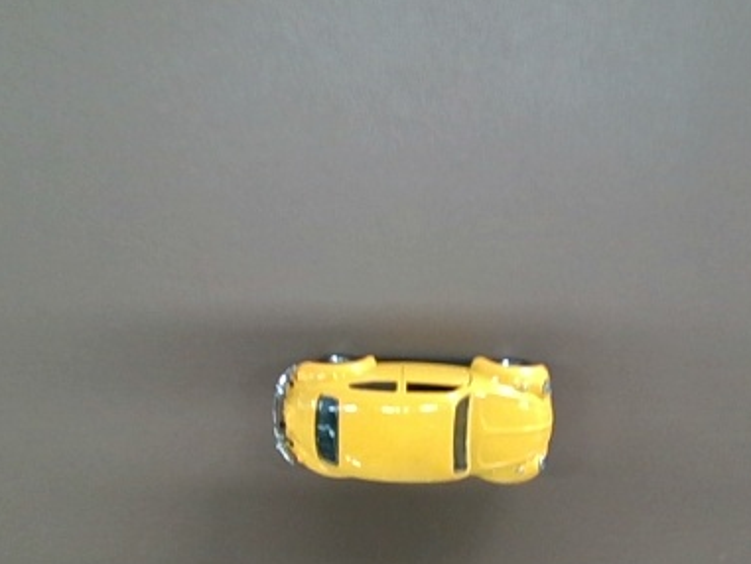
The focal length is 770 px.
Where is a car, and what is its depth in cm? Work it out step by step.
Pixel: (412, 419)
Edge pixels: (274, 417), (552, 421)
Span in the image = √((552 − 274)² + (421 − 417)²) = 278 px
True span ≈ 10.9 cm
Depth = focal length × true span / span in the image = 770 × 10.9 / 278 = 30.2 cm
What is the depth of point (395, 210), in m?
0.30
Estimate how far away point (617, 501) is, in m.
0.32
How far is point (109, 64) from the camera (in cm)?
29.2
